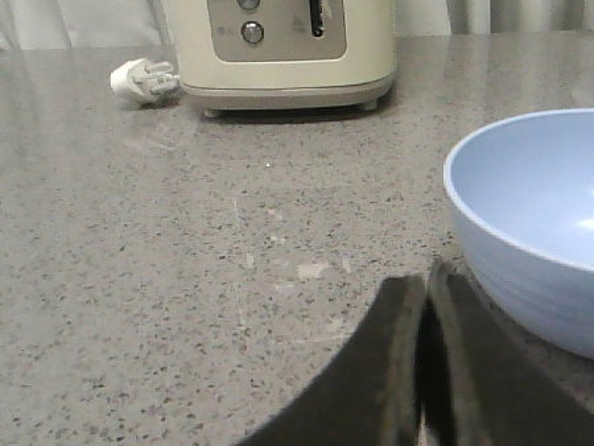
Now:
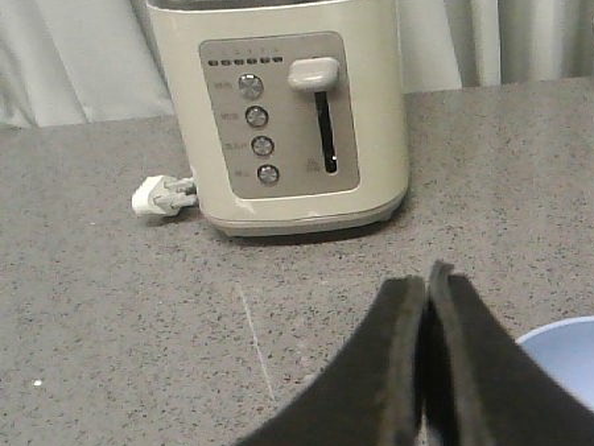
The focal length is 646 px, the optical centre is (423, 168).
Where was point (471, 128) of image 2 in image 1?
[461, 58]
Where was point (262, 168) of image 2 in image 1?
[246, 24]
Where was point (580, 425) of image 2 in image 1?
on the gripper
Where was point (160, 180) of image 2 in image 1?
[140, 62]
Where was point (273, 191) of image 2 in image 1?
[257, 54]
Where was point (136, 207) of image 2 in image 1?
[114, 85]
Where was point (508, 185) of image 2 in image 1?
[497, 91]
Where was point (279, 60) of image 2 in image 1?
out of view
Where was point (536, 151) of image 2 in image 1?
[525, 71]
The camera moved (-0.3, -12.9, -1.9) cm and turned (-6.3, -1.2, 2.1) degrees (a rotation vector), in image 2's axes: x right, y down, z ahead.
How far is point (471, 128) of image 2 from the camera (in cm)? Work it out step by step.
Same point in image 1: (461, 58)
Lens distortion: small
Corrected for the turn = (461, 58) rotated by (6.3, 1.2, -2.1) degrees = (470, -19)
Shift in y = -19 − 128 = -147 px
Pixels from centre = -19 − 168 = -187 px
Depth = (focal length × move down − pixels from centre × move ahead) / shift = (646 × (-12.9) − (-187) × (-1.9)) / (-147) = (-8333.4 − 355.3) / (-147) = -8688.7 / (-147) = 59.1 cm
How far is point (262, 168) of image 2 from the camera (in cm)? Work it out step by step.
Same point in image 1: (246, 24)
Lens distortion: small
Corrected for the turn = (246, 24) rotated by (6.3, 1.2, -2.1) degrees = (249, -45)
Shift in y = -45 − 168 = -213 px
Pixels from centre = -45 − 168 = -213 px
Depth = (focal length × move down − pixels from centre × move ahead) / shift = (646 × (-12.9) − (-213) × (-1.9)) / (-213) = (-8333.4 − 404.7) / (-213) = -8738.1 / (-213) = 41.0 cm
